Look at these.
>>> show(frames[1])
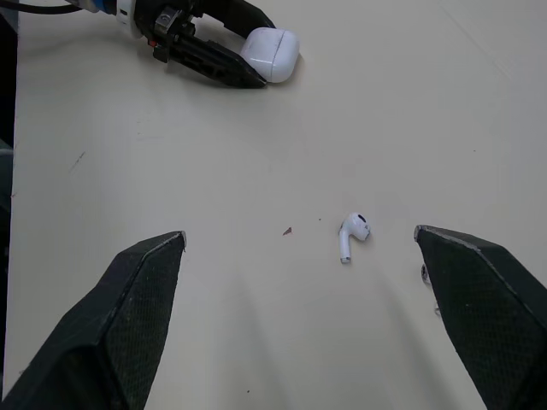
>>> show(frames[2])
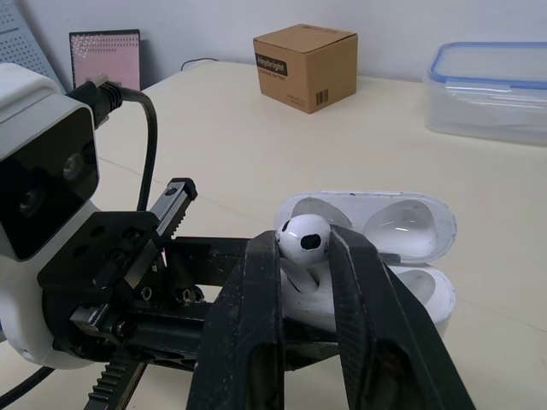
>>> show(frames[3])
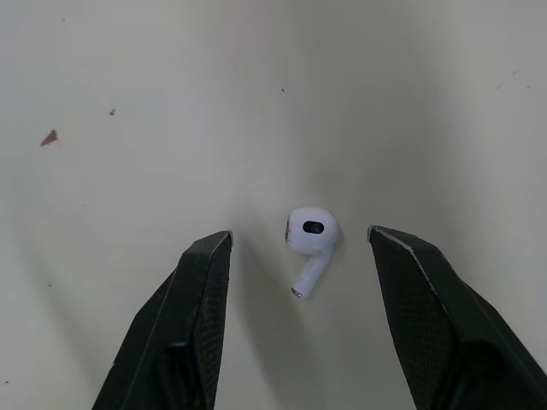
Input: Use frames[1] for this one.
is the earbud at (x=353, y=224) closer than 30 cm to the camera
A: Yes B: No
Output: A
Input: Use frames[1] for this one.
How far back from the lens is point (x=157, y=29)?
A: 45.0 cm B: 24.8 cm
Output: B
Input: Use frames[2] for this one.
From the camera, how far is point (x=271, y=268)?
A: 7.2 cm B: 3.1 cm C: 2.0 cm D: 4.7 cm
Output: A
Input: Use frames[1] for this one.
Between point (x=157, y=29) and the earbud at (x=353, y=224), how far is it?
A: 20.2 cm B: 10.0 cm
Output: A
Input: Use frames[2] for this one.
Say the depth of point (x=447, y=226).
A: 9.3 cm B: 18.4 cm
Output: A
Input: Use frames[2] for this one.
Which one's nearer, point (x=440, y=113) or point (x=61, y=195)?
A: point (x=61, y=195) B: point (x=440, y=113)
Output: A
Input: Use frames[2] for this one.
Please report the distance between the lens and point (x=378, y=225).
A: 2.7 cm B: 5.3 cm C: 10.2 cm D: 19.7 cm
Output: C
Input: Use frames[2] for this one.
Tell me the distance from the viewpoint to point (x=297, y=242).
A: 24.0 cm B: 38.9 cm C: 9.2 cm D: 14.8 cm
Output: C
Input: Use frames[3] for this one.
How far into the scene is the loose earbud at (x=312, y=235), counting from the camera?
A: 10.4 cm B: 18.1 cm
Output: A
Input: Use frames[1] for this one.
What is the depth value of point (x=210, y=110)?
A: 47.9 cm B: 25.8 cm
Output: B
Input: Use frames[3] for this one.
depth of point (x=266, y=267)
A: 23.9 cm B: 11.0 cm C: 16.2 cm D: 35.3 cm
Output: B
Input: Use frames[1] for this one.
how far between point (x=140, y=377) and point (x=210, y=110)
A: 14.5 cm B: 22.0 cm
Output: B
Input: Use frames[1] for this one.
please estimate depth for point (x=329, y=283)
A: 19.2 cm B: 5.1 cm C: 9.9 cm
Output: A
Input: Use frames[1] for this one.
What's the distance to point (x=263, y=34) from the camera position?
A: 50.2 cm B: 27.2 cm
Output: B
